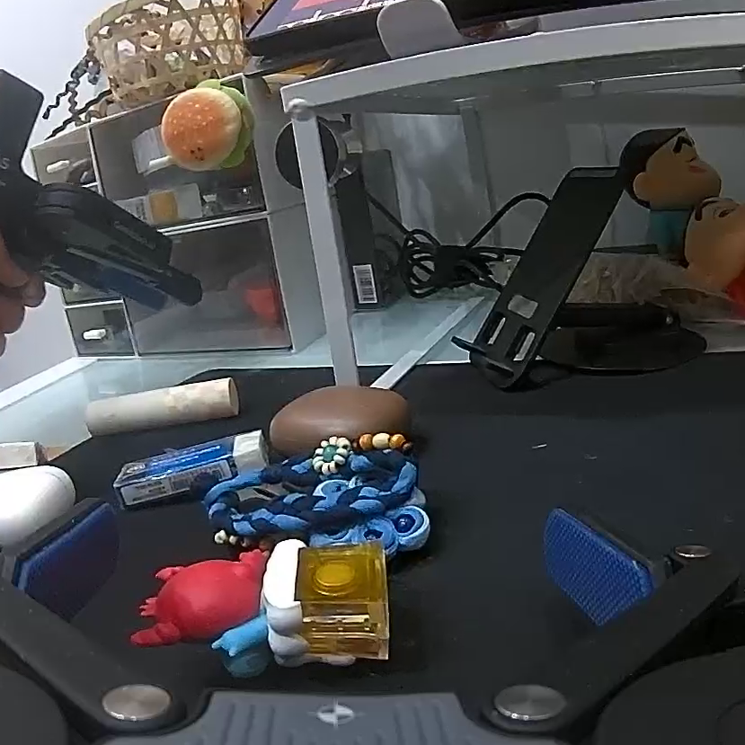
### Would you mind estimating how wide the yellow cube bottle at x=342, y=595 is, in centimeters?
approx. 2.0 centimeters

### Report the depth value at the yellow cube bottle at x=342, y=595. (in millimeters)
approx. 143 millimeters

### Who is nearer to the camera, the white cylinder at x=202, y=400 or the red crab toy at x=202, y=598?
the red crab toy

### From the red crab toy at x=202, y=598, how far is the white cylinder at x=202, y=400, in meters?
approx. 0.190 meters

